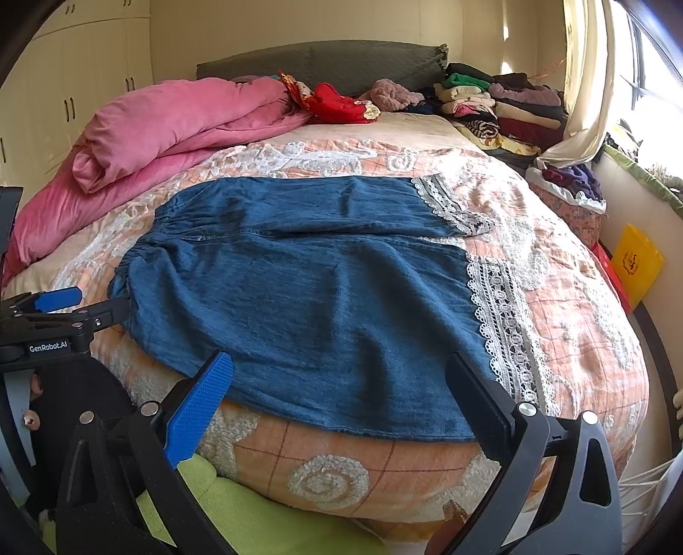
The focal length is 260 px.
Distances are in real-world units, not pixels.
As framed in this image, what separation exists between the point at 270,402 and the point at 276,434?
0.092 ft

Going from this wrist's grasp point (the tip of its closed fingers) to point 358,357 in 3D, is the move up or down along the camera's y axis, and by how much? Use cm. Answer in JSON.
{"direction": "down", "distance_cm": 2.4}

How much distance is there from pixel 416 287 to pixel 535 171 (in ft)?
4.957

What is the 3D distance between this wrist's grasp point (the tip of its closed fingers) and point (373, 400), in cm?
7.4

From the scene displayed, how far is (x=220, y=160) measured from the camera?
1.912 ft

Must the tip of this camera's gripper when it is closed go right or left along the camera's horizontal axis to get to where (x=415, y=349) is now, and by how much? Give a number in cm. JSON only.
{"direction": "right", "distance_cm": 6.1}

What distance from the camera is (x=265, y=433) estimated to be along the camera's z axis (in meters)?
0.177

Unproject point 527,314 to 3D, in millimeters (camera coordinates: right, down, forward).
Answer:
(198, 35, 222)

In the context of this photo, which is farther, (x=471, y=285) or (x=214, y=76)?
(x=214, y=76)

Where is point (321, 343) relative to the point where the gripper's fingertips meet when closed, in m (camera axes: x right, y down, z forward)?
(-0.016, 0.015, 0.082)

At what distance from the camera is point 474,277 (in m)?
0.256

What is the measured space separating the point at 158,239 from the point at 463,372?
1.269 ft

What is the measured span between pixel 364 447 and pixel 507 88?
2.027 meters

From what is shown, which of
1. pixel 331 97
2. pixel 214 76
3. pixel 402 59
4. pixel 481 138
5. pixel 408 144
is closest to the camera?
pixel 408 144

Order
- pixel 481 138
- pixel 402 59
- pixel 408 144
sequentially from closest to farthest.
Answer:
pixel 408 144
pixel 481 138
pixel 402 59

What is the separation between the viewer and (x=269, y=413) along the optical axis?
178 millimetres

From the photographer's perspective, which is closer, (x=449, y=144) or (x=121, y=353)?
(x=121, y=353)

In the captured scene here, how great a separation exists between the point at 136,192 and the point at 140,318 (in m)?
0.560

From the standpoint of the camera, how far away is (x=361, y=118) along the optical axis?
39.43 inches

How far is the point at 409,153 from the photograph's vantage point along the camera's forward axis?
620mm

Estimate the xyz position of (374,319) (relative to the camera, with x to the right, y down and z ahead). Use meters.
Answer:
(0.030, 0.034, 0.224)

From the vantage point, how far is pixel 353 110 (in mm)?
963

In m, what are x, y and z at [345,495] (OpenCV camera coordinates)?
(0.005, 0.171, 0.156)

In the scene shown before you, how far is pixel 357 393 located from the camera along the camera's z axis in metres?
0.182

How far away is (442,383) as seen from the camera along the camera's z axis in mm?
179

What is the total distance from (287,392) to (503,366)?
17.7cm

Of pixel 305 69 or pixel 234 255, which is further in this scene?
pixel 305 69
